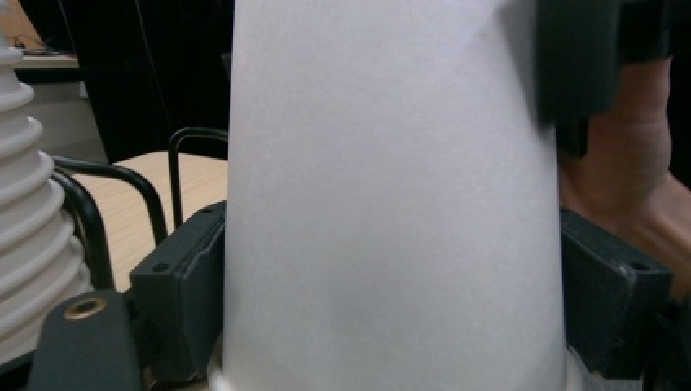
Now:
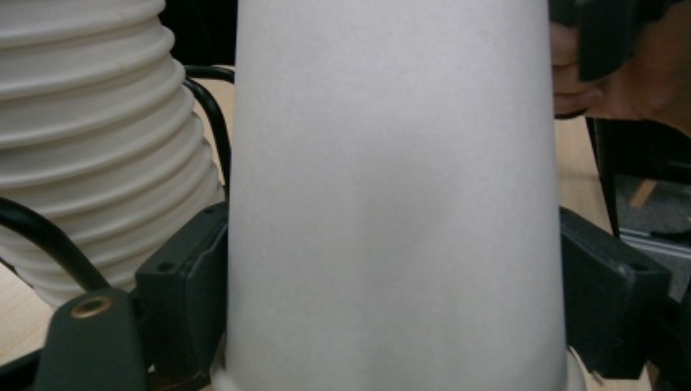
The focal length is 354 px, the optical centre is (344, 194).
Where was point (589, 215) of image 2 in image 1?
hidden
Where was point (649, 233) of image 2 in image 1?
hidden
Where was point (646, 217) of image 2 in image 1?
hidden
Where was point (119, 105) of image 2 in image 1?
out of view
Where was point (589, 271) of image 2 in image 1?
on the gripper
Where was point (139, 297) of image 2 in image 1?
on the gripper
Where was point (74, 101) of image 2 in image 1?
out of view
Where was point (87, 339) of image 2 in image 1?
on the gripper
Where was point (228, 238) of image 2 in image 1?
on the gripper
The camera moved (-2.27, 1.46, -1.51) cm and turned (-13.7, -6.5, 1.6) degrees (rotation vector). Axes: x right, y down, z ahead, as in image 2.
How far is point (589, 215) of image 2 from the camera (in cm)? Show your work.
Same point in image 1: hidden, so can't triangulate
Estimated depth ≈ 27.9 cm
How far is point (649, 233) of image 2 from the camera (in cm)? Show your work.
Same point in image 1: hidden, so can't triangulate
Estimated depth ≈ 120.9 cm
